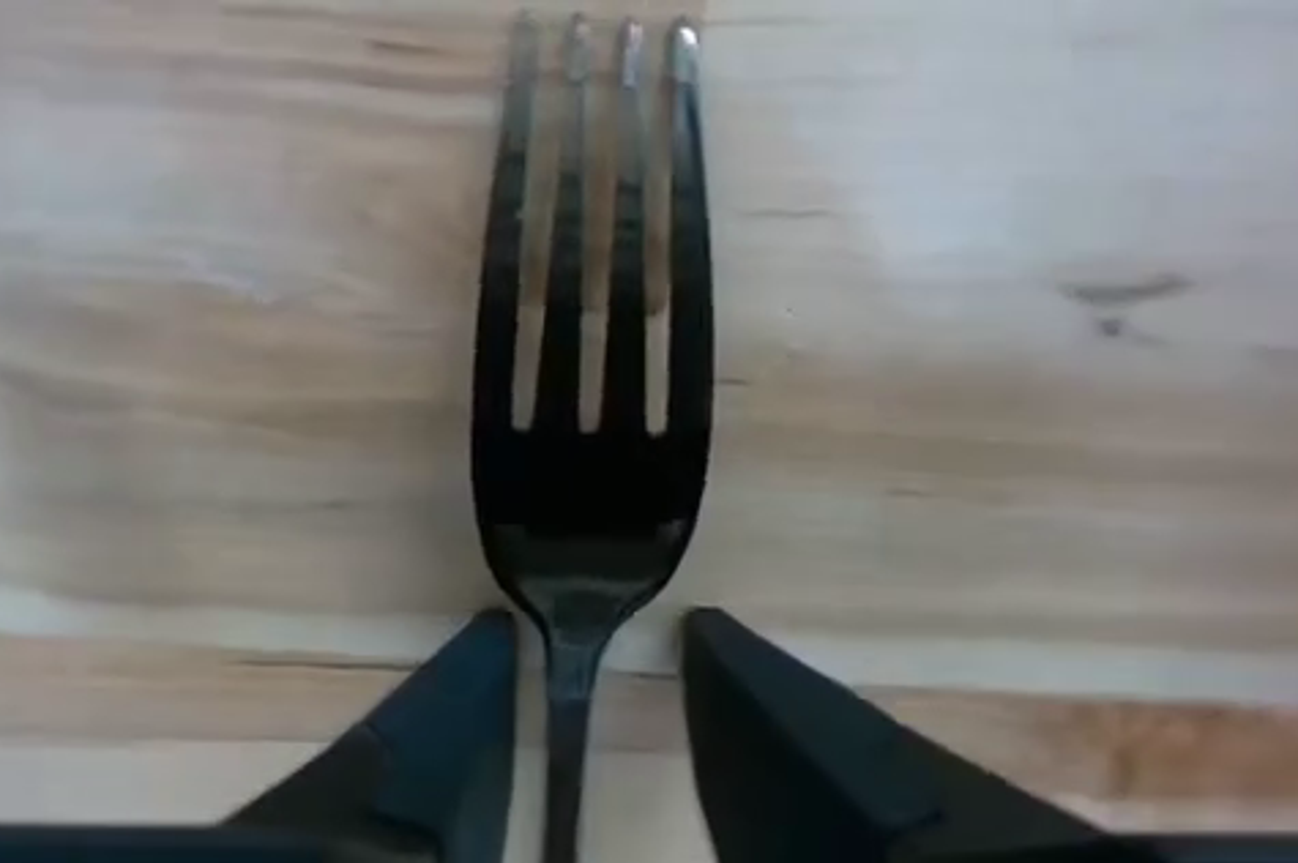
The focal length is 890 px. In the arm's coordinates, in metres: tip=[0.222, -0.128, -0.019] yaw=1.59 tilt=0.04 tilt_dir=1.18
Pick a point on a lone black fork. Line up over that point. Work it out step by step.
Lone black fork: pixel (583, 435)
Where the gripper would land: (612, 654)
Gap right in the image ≈ -0.005 m
Gap up in the image ≈ 0.032 m
Image right, in the arm's axes = (cos(yaw), sin(yaw)) = (cos(1.59), sin(1.59)) = (-0.019, 1.000)
Image up, in the arm's axes = (-sin(yaw), cos(yaw)) = (-1.000, -0.019)
Move = gap right × image right + gap up × image up = -0.005 × (-0.019, 1.000) + 0.032 × (-1.000, -0.019) = (-0.032, -0.006) m
Target = tip + move = (0.222, -0.128) + (-0.032, -0.006) = (0.190, -0.134) m
Length of the move = √((-0.032)² + (-0.006)²) = 0.033 m
Lined up before the move (within 0.02 m)? 0.033 ≥ 0.02, so no
